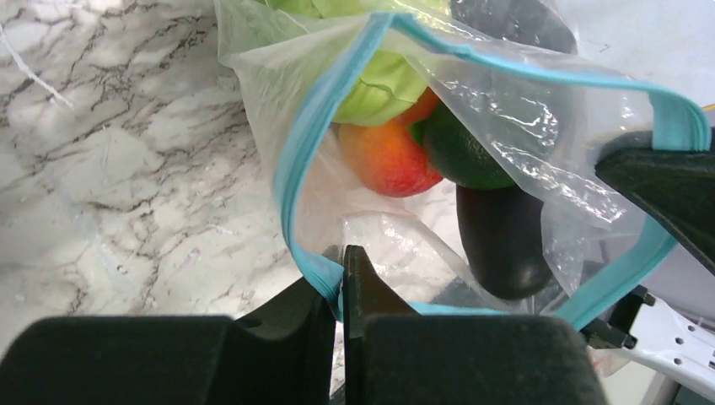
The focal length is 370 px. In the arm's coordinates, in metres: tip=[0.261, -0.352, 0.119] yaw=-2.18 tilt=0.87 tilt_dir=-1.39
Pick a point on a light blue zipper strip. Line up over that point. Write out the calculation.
Light blue zipper strip: at (681, 130)
Spot straight below the gripper: (238, 198)
Error right in the picture ~ 0.069 m
Error up in the picture ~ 0.052 m
Picture right, in the arm's axes = (cos(yaw), sin(yaw)) = (cos(-2.18), sin(-2.18)) = (-0.572, -0.820)
Picture up, in the arm's axes = (-sin(yaw), cos(yaw)) = (0.820, -0.572)
Move = error right * picture right + error up * picture up = 0.069 * (-0.572, -0.820) + 0.052 * (0.820, -0.572) = (0.003, -0.086) m
Target = tip + move = (0.261, -0.352) + (0.003, -0.086) = (0.264, -0.438) m
Length of the move = sqrt(0.003**2 + (-0.086)**2) = 0.086 m
Lined up to begin with (within 0.02 m)? 0.086 >= 0.02, so no
